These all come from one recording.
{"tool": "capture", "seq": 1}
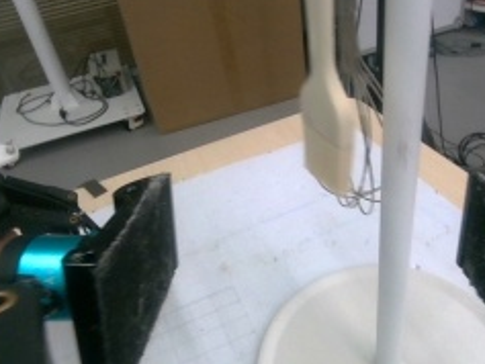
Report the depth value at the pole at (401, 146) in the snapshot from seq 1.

0.2 m

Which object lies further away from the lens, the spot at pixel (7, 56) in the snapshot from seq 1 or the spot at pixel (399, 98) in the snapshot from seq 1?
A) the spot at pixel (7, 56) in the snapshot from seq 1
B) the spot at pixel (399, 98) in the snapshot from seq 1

A

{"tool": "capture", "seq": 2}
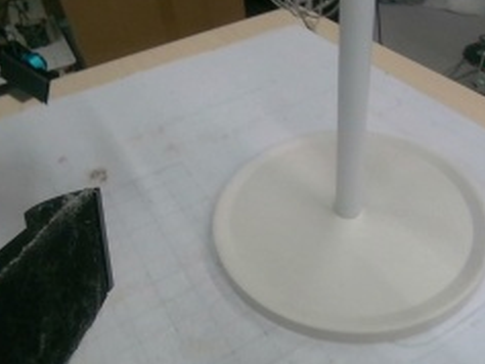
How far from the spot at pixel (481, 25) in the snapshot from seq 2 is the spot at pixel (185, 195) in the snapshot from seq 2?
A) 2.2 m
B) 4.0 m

A

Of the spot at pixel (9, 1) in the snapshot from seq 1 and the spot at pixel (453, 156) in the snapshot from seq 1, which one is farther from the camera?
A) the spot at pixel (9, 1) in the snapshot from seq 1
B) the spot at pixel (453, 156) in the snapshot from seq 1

A

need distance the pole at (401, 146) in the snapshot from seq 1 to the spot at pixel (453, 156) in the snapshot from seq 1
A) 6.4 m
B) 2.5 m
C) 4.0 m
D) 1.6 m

D

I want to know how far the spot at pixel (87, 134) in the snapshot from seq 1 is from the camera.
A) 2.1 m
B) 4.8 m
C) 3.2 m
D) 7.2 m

A

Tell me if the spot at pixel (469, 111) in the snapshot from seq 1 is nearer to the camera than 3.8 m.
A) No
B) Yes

B

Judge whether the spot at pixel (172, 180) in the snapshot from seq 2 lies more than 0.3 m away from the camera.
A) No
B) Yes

B

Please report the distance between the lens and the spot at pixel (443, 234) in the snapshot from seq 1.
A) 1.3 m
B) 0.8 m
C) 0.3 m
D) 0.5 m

D

